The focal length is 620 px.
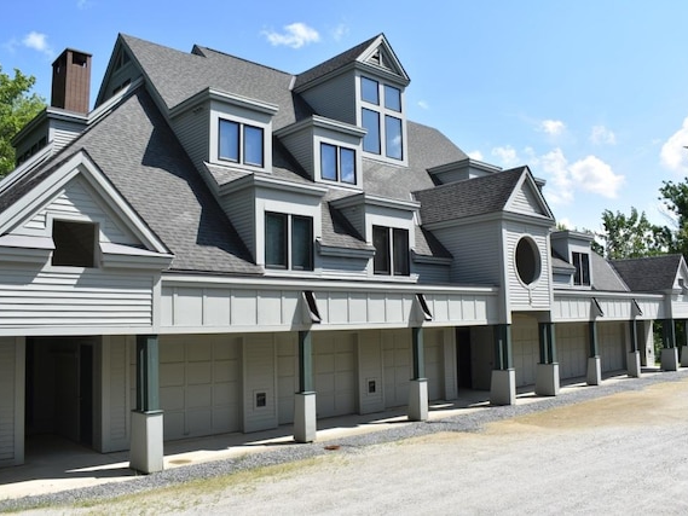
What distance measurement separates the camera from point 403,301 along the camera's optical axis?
20.0 m

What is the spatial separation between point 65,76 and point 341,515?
18.8 metres

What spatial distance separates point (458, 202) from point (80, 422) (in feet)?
52.9

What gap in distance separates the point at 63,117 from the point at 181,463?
12334 millimetres

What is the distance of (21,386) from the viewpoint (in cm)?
1498

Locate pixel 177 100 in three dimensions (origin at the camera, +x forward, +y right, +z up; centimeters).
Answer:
(2171, -583, 549)

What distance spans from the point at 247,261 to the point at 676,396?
17969 millimetres

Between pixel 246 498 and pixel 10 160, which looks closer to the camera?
pixel 246 498

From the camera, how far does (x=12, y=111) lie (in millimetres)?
41290

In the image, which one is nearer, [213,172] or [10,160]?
[213,172]

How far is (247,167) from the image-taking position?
806 inches

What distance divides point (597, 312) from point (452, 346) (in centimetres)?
803

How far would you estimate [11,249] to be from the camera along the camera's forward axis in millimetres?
12080

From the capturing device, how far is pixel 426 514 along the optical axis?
10.3 m

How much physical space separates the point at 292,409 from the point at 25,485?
328 inches

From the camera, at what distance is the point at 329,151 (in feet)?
76.2

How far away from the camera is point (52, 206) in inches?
513

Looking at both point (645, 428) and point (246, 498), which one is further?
point (645, 428)

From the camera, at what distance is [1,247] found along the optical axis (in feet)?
39.2

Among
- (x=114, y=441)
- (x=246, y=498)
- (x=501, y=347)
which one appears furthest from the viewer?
(x=501, y=347)

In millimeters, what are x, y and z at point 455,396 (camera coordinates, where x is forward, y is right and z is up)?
(25145, 4500, -5625)

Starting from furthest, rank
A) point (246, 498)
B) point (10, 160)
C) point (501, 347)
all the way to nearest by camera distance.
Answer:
point (10, 160)
point (501, 347)
point (246, 498)

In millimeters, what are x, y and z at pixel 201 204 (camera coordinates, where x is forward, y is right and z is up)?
(18902, -4341, 1619)
